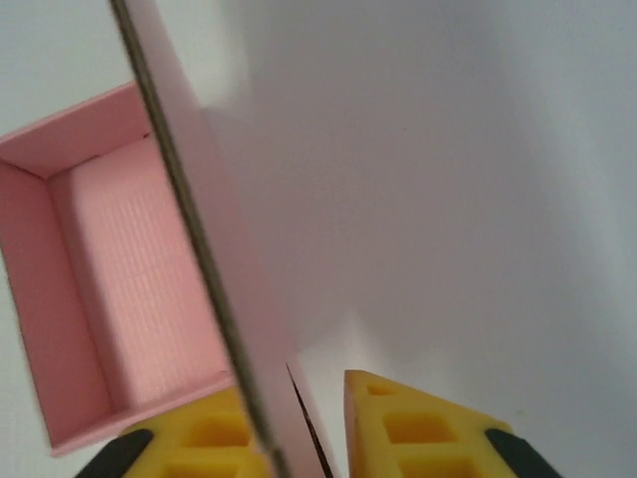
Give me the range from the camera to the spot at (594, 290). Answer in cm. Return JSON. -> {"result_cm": 19.0}
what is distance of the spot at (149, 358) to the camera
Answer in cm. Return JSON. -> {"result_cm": 20.1}
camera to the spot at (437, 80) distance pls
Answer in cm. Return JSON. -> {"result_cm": 21.9}
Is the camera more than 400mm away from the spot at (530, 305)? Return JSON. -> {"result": false}
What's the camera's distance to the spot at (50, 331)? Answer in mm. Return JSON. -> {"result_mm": 187}
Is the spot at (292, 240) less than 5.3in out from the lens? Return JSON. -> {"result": false}
